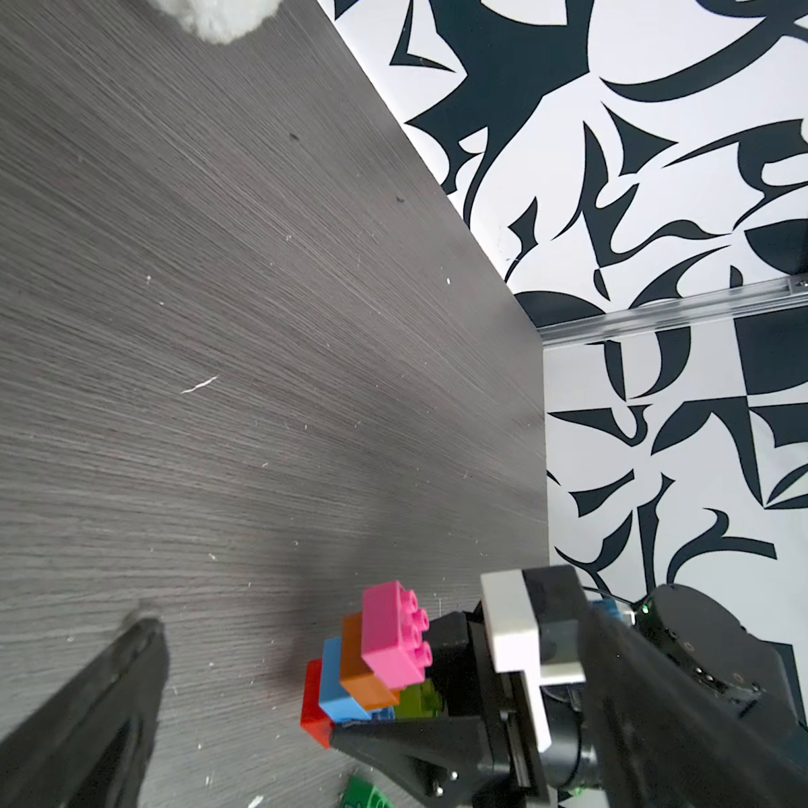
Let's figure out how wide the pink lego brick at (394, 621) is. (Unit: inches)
1.1 in.
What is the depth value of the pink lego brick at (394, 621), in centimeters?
21.2 cm.
